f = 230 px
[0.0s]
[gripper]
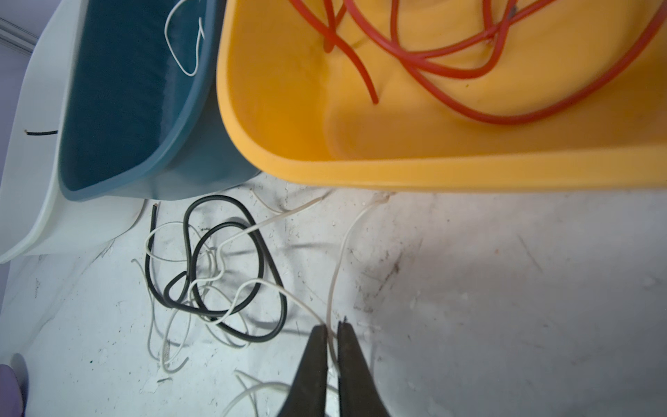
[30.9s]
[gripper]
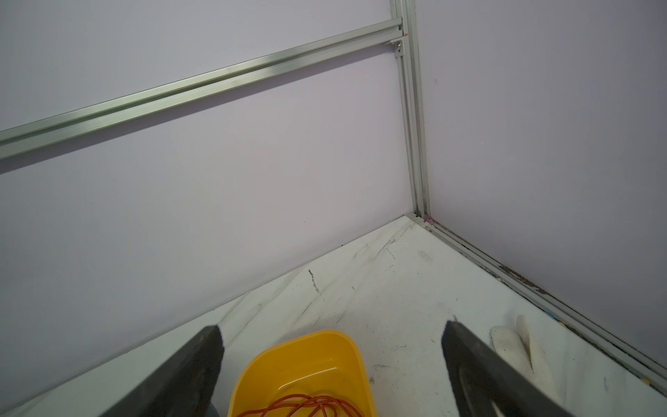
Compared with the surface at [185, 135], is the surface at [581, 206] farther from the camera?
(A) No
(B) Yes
(A)

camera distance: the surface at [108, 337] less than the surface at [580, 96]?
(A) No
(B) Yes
(A)

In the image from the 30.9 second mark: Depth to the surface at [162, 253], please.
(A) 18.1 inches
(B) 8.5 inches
(A)

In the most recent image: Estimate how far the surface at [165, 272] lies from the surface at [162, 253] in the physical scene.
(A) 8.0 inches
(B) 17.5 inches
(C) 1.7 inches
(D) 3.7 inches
(C)

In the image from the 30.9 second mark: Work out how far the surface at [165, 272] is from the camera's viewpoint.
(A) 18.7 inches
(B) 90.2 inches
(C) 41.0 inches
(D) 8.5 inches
(A)

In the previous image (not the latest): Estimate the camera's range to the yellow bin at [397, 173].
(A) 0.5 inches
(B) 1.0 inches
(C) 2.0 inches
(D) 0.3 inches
(C)

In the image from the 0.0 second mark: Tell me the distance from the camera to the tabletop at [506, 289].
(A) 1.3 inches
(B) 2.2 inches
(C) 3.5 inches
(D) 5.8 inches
(C)

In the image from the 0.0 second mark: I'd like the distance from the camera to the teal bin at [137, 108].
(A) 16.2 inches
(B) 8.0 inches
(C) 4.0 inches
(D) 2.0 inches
(B)

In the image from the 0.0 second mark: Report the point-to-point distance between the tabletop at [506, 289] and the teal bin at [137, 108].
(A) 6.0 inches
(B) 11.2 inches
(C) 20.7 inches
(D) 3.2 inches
(B)

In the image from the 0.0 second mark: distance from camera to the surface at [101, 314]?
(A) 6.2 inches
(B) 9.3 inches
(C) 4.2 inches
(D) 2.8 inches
(B)

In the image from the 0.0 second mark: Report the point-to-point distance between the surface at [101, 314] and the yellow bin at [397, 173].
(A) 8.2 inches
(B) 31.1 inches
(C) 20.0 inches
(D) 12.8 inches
(D)

